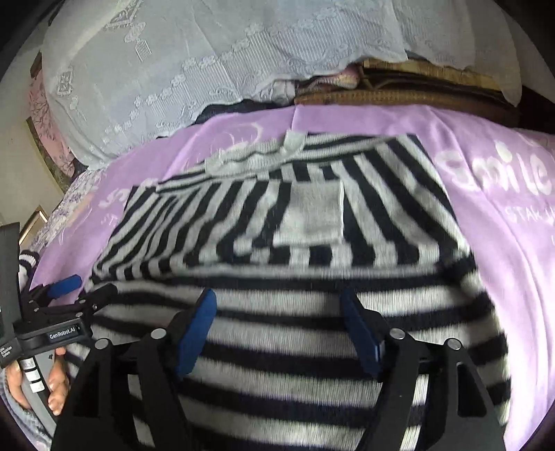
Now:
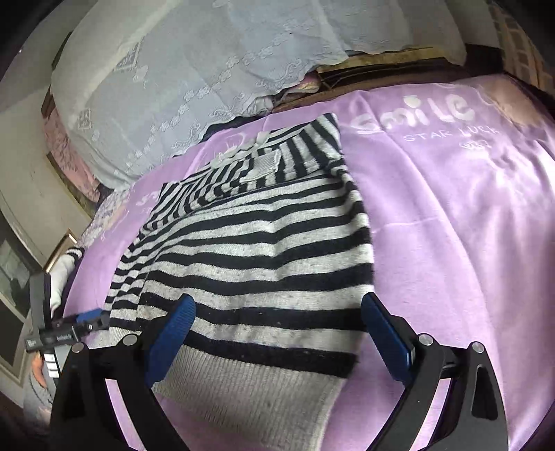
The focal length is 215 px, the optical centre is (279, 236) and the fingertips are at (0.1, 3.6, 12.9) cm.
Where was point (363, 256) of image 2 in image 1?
out of view
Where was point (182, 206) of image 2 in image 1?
[156, 253]
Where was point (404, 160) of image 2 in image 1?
[523, 266]
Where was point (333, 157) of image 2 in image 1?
[460, 243]
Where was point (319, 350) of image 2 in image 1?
out of view
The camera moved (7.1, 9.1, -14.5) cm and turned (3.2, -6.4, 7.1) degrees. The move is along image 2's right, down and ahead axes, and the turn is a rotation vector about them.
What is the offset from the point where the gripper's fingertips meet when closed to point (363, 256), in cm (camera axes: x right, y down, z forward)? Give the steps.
In image 1: out of view, so can't triangulate
Estimated depth ~ 13.8 cm
Right of the camera ~ 5.7 cm
Down from the camera ~ 1.3 cm
From the fingertips = (right, down, depth) - fingertips = (5.7, 1.3, 13.8) - (0.1, 3.6, 12.9) = (5.6, -2.3, 0.9) cm
Would closing now pinch that exact spot? no
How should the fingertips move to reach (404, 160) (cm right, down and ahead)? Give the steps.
In image 1: (523, 266)
Lens distortion: too large to triangulate
Estimated depth ~ 20.6 cm
Right of the camera ~ 14.5 cm
Down from the camera ~ -8.8 cm
From the fingertips = (right, down, depth) - fingertips = (14.5, -8.8, 20.6) - (0.1, 3.6, 12.9) = (14.4, -12.4, 7.7) cm
Would closing now pinch that exact spot? no
